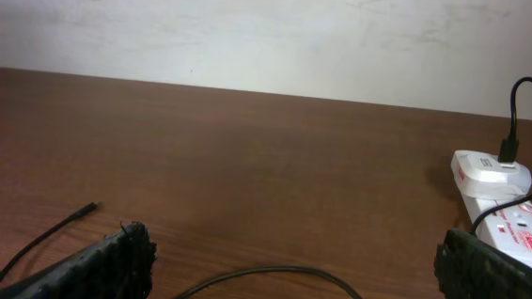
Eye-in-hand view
What's the depth of the socket at 516,228 in this frame (centimetres)?
29.8

Is the socket at 516,228 leftward or rightward of the gripper?
right

